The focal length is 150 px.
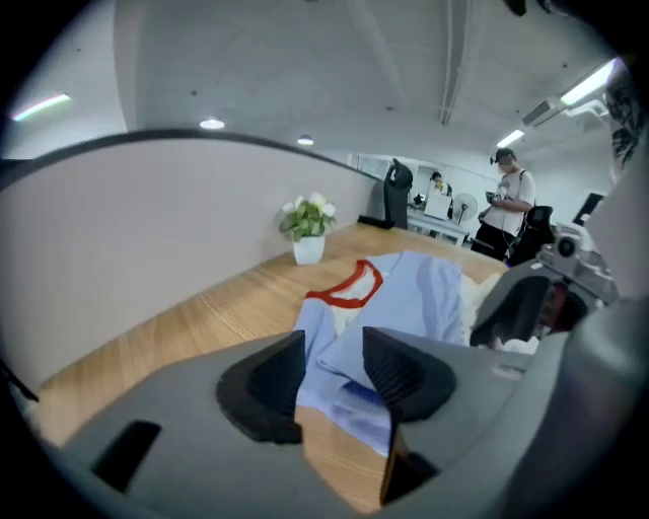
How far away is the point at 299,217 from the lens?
0.295m

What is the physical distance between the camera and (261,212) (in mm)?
286

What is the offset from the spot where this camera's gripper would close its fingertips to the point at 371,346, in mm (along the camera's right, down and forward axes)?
(16, 0, -28)

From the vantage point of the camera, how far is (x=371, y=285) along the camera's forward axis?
294 mm

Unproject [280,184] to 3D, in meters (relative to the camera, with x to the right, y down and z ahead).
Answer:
(-0.108, -0.154, 0.302)

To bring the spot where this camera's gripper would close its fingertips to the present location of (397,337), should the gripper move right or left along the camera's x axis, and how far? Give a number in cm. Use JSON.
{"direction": "right", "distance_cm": 2.7}

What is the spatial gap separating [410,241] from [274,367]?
26.21 inches

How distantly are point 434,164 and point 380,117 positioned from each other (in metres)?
2.232

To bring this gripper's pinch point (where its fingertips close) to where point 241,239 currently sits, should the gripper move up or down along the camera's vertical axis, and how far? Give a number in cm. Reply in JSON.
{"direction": "up", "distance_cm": 8.6}

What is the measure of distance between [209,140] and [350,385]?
0.357 metres

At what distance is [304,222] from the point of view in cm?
28.8

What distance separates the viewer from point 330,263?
36.8 cm

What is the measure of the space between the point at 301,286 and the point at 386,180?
2.711ft

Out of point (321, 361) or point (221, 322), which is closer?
point (321, 361)

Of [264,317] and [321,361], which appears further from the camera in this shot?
[264,317]

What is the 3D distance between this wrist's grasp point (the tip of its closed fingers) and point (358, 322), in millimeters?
109

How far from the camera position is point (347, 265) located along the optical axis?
1.209 feet

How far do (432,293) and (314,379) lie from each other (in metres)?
0.267

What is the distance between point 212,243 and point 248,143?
182 mm

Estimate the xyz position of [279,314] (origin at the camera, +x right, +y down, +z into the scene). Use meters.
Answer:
(-0.076, 0.086, 0.212)

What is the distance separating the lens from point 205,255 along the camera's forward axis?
0.700 ft

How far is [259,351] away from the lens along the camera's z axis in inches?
2.48

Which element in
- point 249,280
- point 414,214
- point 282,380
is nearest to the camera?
point 282,380

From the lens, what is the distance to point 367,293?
271mm

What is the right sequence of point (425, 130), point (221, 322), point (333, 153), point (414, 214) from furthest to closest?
point (333, 153), point (425, 130), point (414, 214), point (221, 322)

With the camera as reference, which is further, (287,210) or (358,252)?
(358,252)

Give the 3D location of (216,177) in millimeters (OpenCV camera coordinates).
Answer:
(-175, -121, 188)
